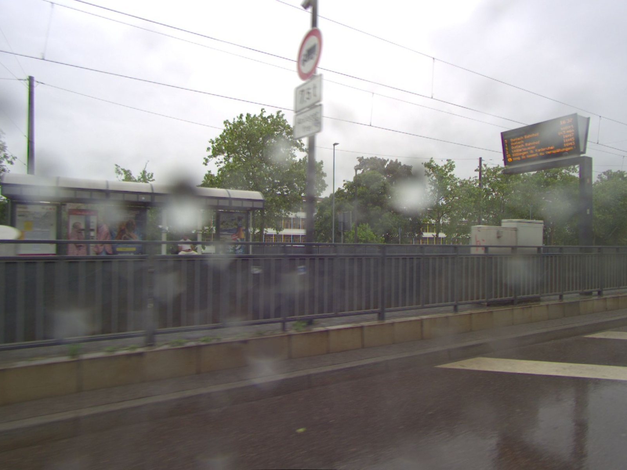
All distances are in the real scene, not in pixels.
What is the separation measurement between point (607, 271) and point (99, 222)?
14.1 m

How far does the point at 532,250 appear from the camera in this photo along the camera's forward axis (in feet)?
22.6

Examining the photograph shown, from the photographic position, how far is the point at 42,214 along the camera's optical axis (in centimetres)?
1280

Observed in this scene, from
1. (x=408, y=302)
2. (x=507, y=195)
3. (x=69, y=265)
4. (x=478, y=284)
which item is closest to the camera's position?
(x=408, y=302)

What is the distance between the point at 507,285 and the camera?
650cm

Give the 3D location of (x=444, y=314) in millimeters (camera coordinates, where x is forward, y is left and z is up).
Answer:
(5509, -1855, -1083)

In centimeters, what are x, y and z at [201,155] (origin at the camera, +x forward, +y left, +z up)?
(3066, 898, 612)

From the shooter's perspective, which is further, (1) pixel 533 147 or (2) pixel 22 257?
(2) pixel 22 257

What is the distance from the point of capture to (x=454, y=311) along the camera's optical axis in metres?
5.68

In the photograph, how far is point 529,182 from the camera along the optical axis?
47.7 metres

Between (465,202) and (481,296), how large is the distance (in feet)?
123

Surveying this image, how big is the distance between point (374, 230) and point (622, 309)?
3412cm

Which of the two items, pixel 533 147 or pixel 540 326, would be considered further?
pixel 533 147

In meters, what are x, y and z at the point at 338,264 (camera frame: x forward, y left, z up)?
(15.76, -1.02, -1.16)

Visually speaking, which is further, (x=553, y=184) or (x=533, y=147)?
(x=553, y=184)

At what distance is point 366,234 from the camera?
125 feet

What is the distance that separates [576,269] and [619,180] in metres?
67.2

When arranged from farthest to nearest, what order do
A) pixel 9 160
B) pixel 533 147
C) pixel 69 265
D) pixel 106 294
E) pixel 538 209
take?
pixel 538 209 → pixel 9 160 → pixel 69 265 → pixel 533 147 → pixel 106 294

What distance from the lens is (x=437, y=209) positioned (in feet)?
138

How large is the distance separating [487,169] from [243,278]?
5507 cm

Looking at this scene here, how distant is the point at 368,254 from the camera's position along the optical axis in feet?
66.4

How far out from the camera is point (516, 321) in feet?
20.8

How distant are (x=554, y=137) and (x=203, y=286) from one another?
26.6 ft
